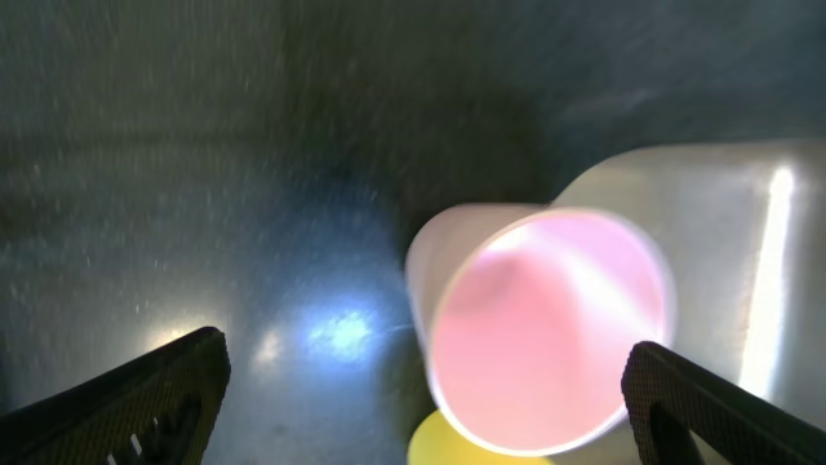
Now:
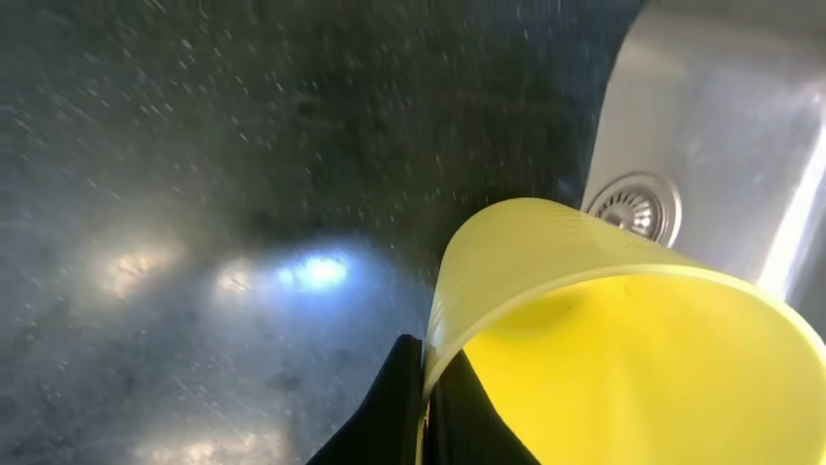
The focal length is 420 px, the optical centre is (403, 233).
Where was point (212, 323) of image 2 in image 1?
out of view
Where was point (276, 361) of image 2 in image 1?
out of view
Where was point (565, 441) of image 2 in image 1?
out of view
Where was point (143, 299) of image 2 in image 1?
out of view
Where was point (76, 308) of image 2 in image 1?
out of view
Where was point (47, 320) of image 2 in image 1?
out of view
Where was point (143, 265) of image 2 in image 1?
out of view
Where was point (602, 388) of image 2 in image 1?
out of view
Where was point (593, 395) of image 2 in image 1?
out of view
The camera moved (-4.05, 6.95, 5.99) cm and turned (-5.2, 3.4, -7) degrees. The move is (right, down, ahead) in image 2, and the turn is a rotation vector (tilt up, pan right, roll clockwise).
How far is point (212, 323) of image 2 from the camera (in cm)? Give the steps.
Match in image 1: out of view, so can't triangulate
Depth by eye ~ 13.9 cm
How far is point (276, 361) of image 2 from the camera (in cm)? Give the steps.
Match in image 1: out of view, so can't triangulate
Depth by eye ~ 15.0 cm
